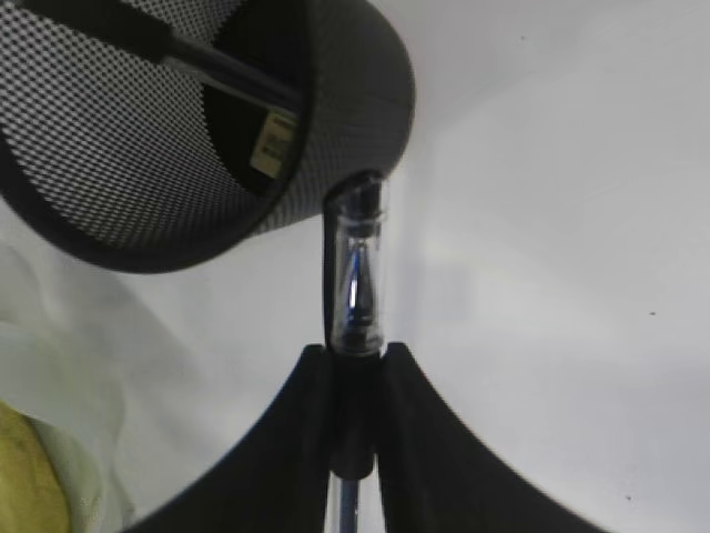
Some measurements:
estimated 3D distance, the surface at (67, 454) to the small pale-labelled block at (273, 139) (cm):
19.1
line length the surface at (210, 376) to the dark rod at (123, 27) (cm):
16.1
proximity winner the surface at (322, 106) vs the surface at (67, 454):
surface at (322, 106)
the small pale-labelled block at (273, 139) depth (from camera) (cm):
19.5
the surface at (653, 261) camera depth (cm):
17.9
